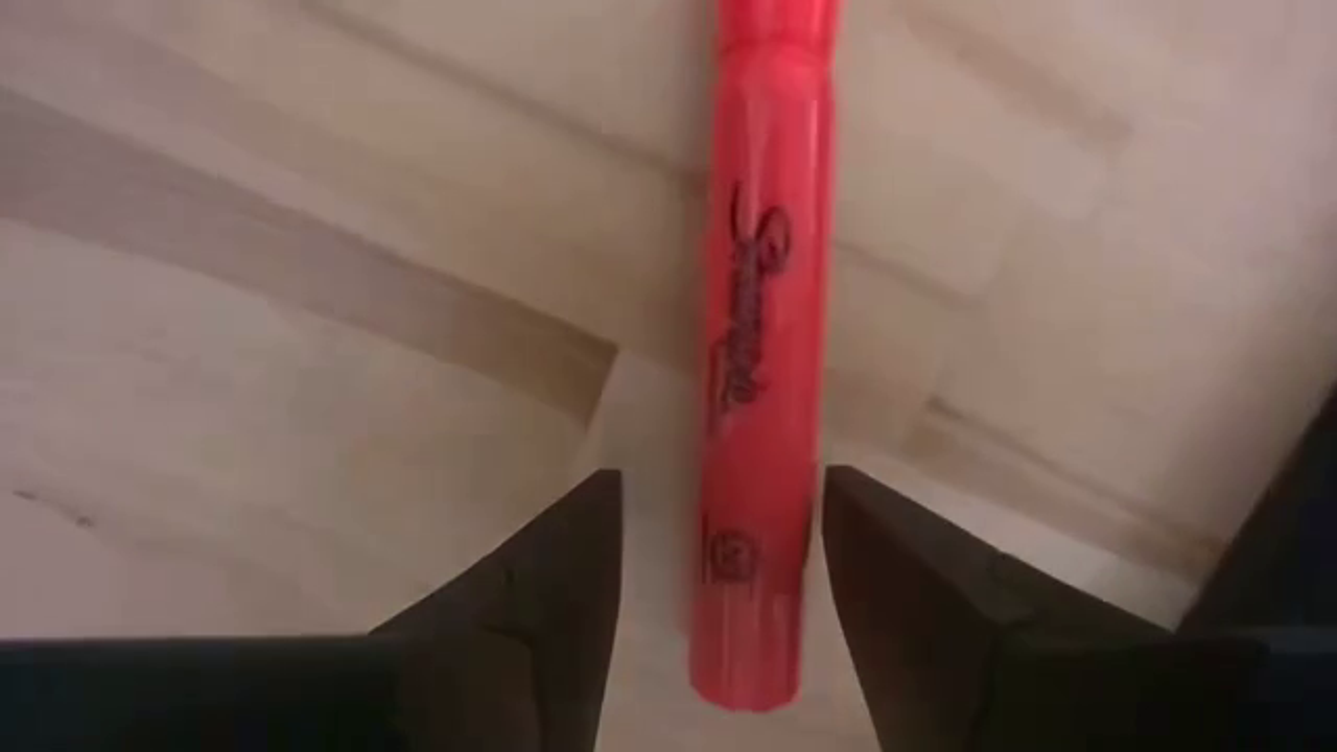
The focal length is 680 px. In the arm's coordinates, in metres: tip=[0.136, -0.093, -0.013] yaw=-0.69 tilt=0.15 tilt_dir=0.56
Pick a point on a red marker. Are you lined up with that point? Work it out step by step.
Red marker: at (773, 101)
Spot straight below the gripper: (726, 496)
Gap right in the picture ≈ 0.003 m
Gap up in the picture ≈ 0.059 m
Picture right, in the arm's axes = (cos(yaw), sin(yaw)) = (cos(-0.69), sin(-0.69)) = (0.771, -0.637)
Picture up, in the arm's axes = (-sin(yaw), cos(yaw)) = (0.637, 0.771)
Move = gap right × picture right + gap up × picture up = 0.003 × (0.771, -0.637) + 0.059 × (0.637, 0.771) = (0.040, 0.044) m
Target = tip + move = (0.136, -0.093) + (0.040, 0.044) = (0.176, -0.049) m
Distance to move = √(0.040² + 0.044²) = 0.059 m
Lined up (within 0.02 m)? 0.059 ≥ 0.02, so no
